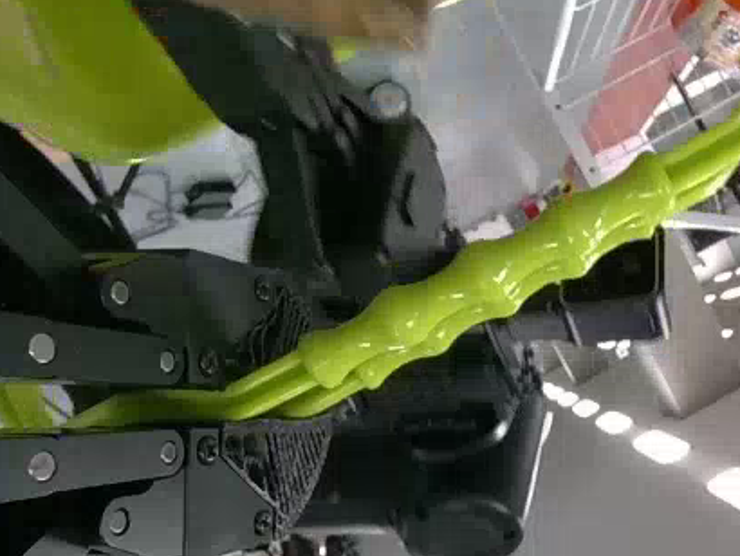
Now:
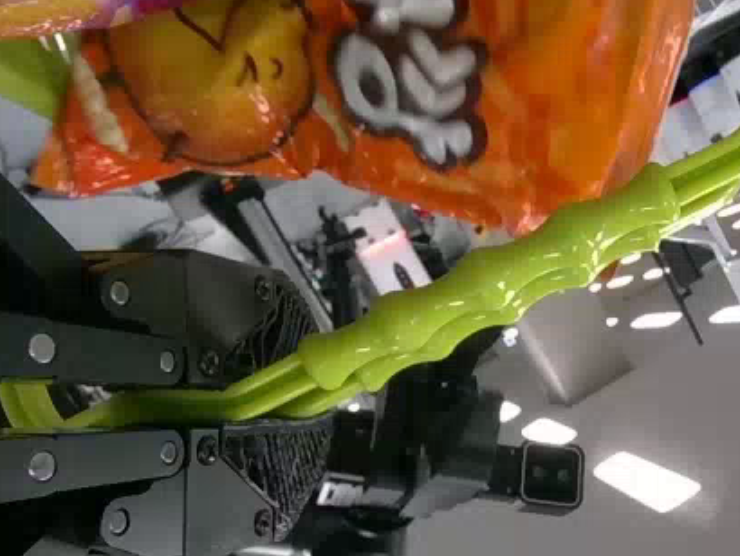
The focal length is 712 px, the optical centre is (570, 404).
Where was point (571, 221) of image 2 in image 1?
moved
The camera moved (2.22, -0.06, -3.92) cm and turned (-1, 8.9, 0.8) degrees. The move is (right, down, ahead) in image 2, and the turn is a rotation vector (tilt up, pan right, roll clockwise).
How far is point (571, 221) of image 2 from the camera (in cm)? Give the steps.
Match in image 1: it moved, so can't triangulate
Depth by eye ≈ 14.4 cm
